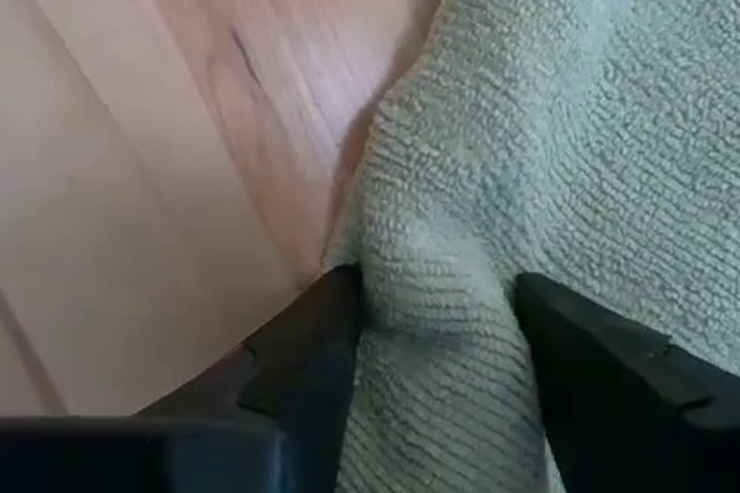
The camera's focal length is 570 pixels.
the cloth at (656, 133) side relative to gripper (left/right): right
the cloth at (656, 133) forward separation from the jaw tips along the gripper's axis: 11 mm
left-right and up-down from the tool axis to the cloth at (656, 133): right: 41 mm and up: 29 mm
